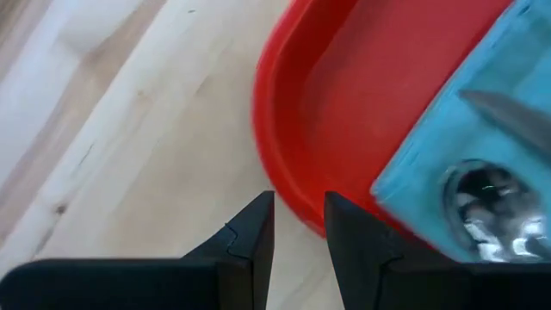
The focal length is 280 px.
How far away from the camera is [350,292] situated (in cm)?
7.9

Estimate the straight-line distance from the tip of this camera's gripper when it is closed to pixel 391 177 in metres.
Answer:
0.041

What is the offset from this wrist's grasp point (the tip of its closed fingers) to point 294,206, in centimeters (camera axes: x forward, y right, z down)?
(2.2, -0.2, 0.4)

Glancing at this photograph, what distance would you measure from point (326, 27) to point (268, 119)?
52 mm

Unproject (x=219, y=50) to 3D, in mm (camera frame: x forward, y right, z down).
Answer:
(149, -31, -58)

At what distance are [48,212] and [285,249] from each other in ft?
0.459

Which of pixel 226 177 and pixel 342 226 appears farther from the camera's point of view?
pixel 226 177

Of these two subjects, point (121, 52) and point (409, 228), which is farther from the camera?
point (121, 52)

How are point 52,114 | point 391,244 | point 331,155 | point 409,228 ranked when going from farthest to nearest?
point 52,114
point 331,155
point 409,228
point 391,244

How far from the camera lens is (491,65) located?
4.63 inches

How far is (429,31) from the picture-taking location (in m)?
0.136

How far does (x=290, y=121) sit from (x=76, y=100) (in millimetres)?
125

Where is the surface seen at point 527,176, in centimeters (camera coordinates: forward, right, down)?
(11.1, 10.1, 0.8)

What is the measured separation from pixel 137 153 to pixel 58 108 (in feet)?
0.183

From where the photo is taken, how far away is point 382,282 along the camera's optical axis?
0.060 metres

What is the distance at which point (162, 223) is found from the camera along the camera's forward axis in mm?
154

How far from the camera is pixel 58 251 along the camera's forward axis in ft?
0.528

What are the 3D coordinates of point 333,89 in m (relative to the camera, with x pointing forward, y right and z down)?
(0.138, 0.028, -0.034)

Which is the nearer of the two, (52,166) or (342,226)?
(342,226)

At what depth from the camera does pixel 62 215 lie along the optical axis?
0.526 feet

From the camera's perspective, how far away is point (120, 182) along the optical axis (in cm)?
15.6

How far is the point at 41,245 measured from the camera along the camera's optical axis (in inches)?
6.38

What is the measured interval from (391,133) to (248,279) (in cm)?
10.6

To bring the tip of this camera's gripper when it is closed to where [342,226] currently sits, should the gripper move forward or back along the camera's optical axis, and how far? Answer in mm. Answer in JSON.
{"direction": "back", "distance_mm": 27}

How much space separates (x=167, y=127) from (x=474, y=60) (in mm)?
151

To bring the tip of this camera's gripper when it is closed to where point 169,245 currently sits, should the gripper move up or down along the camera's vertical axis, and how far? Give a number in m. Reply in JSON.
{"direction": "down", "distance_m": 0.030}

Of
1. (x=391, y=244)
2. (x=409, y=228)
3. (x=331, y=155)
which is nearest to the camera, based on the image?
(x=391, y=244)
